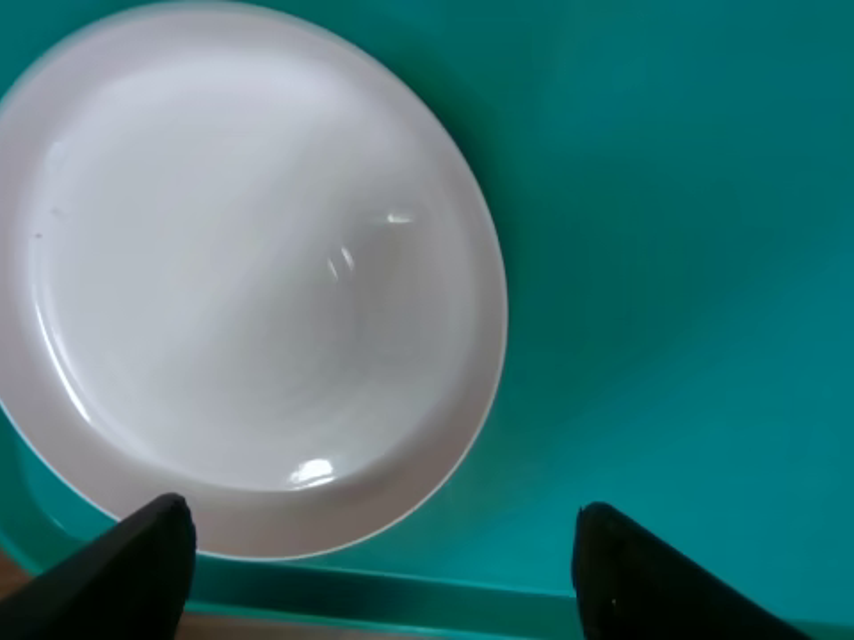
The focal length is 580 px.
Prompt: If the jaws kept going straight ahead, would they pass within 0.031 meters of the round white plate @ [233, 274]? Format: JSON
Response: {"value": false}

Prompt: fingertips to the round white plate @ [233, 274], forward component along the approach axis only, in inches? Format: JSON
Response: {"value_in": 4.4}

